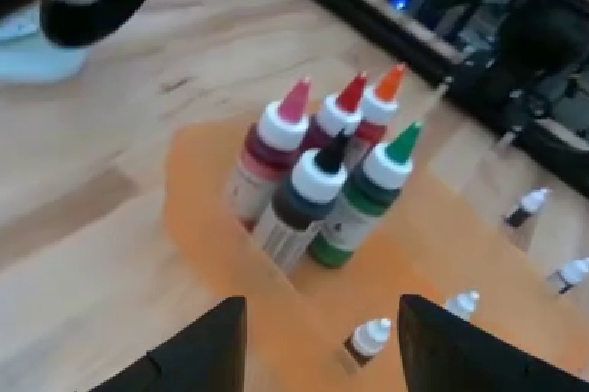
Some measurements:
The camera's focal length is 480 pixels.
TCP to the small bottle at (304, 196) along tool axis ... 0.172 metres
